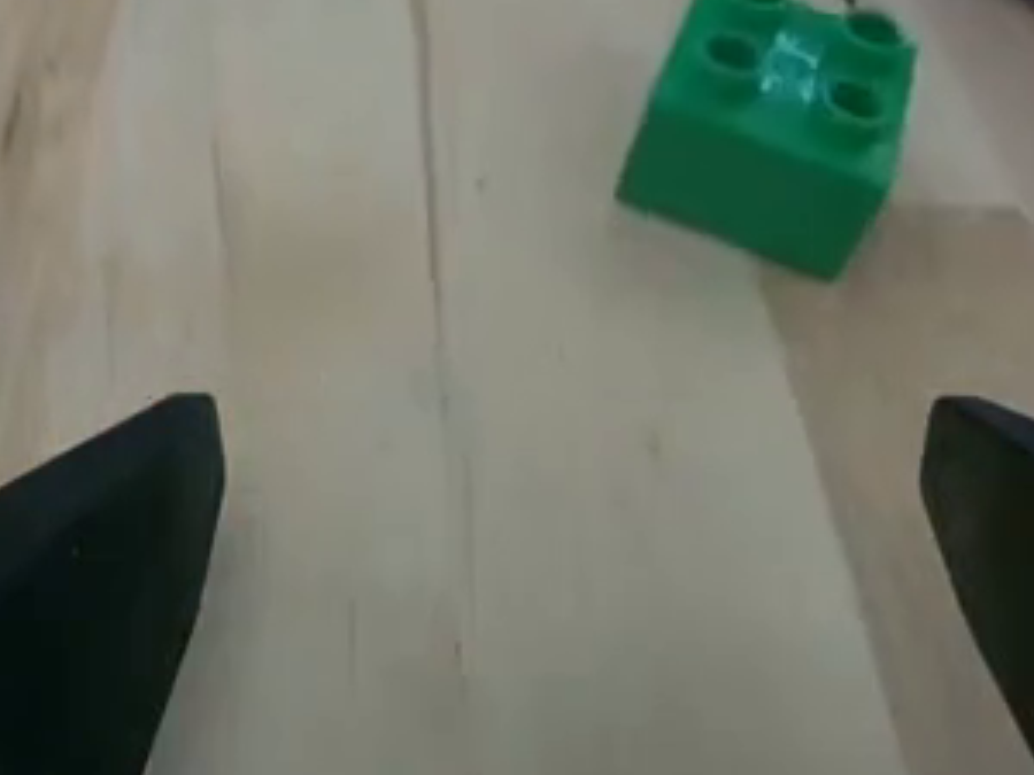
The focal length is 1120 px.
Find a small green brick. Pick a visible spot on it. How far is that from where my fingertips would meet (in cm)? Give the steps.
Where the fingertips would meet: at (593, 453), depth: about 11.0 cm
Small green brick: at (766, 122), depth: about 14.3 cm
Ahead = object depth - fingertip depth = 14.3 - 11.0 = 3.3 cm
Right of the fingertips: about 2.5 cm
Down from the fingertips: about -3.7 cm
Total distance = sqrt(ahead^2 + right^2 + down^2) = sqrt(3.3^2 + 2.5^2 + (-3.7)^2) = 5.6 cm
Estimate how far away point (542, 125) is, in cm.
16.4
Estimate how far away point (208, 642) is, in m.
0.11
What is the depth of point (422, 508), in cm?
12.1
